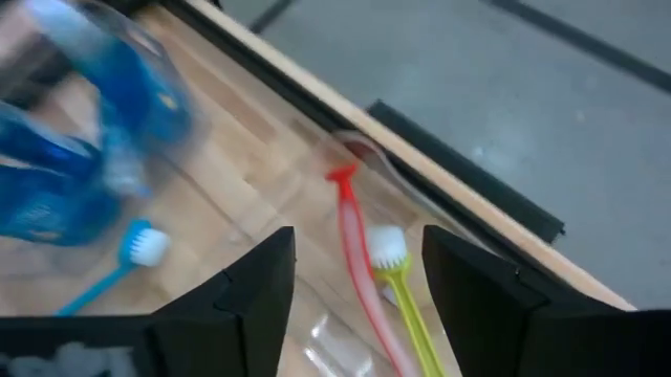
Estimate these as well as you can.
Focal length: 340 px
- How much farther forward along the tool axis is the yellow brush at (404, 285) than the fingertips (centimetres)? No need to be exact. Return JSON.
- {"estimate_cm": 14}
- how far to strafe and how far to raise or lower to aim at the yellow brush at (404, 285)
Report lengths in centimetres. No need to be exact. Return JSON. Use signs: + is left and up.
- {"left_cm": -5, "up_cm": -12}
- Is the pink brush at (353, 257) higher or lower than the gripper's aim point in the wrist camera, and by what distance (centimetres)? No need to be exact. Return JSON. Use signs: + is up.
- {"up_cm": -9}
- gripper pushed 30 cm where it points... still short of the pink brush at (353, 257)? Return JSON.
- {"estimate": false}
